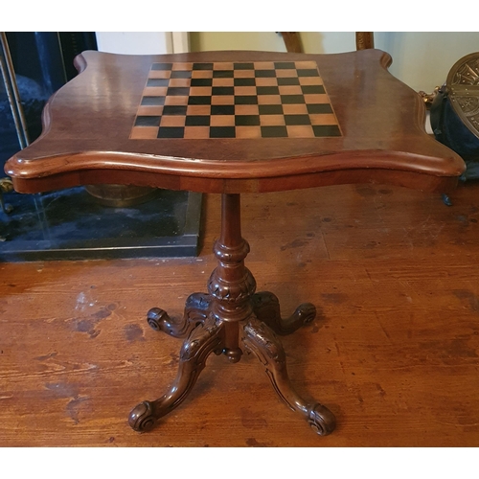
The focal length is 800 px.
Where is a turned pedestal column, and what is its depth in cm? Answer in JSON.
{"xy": [231, 329], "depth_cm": 178.0}
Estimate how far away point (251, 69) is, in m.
1.748
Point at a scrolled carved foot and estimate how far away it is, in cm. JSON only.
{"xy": [281, 377], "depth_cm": 173.8}
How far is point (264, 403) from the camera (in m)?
1.795
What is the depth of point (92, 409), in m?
1.781
